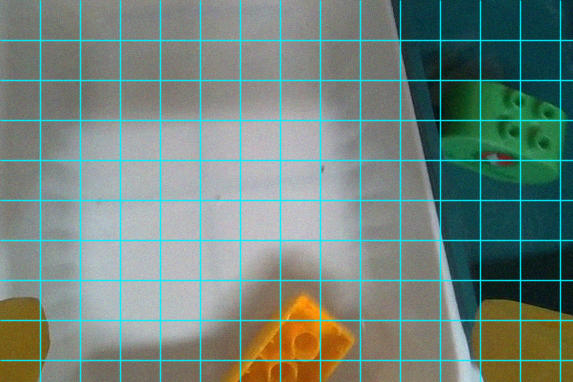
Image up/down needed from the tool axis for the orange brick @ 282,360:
down
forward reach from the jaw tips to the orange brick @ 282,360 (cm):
6
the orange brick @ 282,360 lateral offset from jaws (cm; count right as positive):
+1
